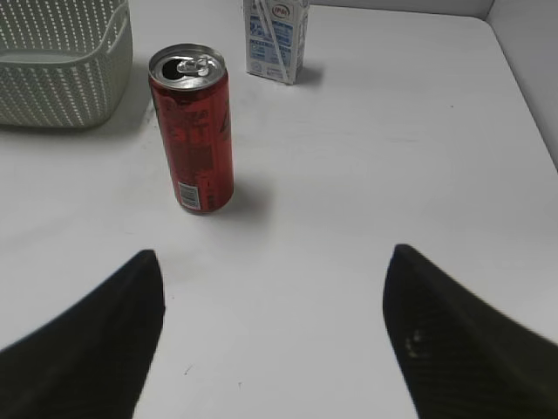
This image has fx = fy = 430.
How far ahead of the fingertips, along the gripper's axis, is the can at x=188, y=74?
~19.9 cm
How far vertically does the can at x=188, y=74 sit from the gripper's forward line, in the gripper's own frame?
2.6 cm up
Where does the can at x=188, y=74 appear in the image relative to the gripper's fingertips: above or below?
Above
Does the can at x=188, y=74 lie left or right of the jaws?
Left
